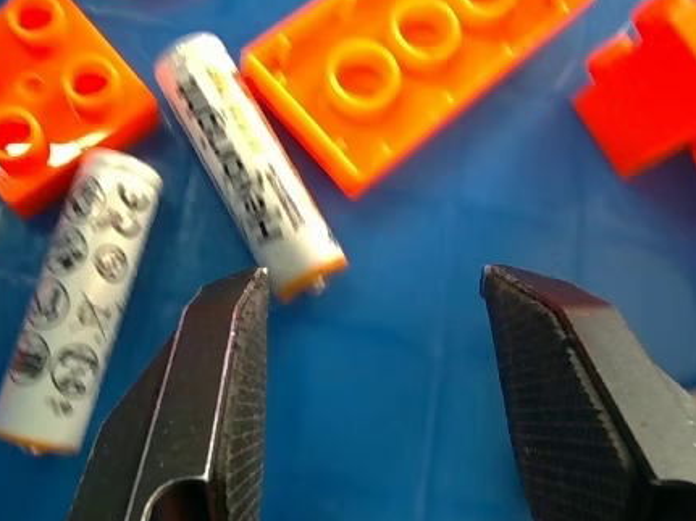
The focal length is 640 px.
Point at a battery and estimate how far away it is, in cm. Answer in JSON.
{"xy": [283, 228], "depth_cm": 10.9}
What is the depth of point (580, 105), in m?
0.131
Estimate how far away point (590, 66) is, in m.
0.126
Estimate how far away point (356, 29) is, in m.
0.125
